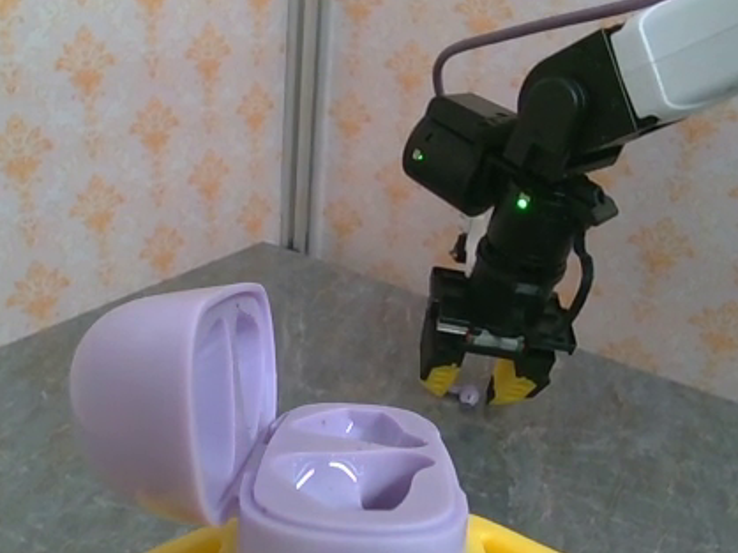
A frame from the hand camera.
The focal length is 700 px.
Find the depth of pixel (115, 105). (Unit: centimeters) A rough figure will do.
I'd say 61 centimeters.

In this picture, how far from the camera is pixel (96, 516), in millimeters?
About 405 millimeters from the camera.

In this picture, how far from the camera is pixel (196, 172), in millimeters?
It's roughly 716 millimeters from the lens.

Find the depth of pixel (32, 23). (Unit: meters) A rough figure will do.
0.52 meters.

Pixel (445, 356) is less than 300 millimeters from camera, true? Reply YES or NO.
NO

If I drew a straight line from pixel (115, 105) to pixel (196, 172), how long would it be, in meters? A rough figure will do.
Straight line: 0.12 meters.

